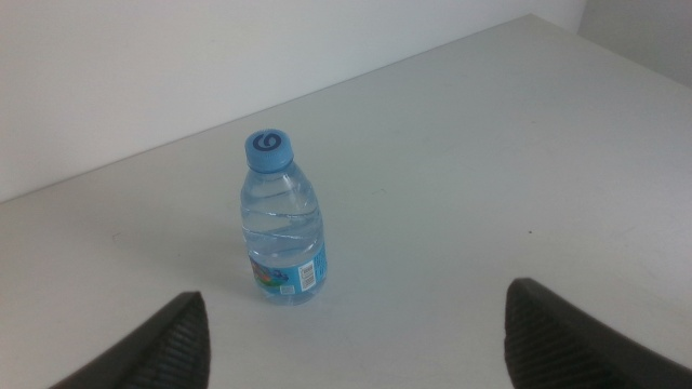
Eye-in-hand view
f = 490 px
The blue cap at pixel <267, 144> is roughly 1 inch across.
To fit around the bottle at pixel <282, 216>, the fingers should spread 2 inches.
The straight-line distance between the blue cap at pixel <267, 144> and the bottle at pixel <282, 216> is 2 inches.
